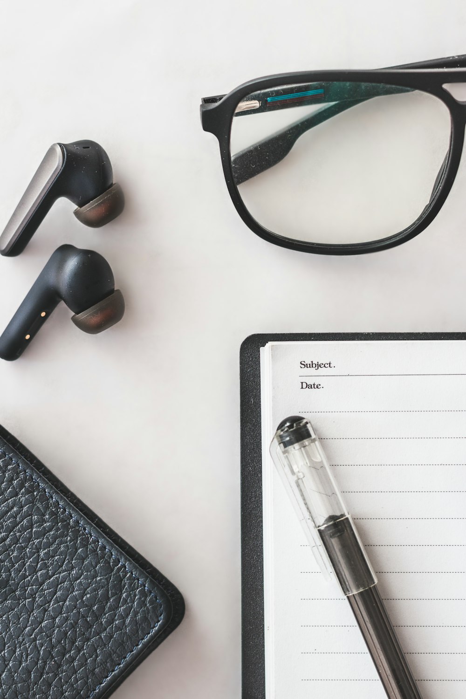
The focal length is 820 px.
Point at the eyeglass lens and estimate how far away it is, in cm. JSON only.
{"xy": [339, 159], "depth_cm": 21.1}
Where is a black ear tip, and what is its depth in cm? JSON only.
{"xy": [101, 314], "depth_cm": 20.2}
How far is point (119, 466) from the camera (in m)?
0.206
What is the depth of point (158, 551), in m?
0.203
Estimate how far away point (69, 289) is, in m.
0.201
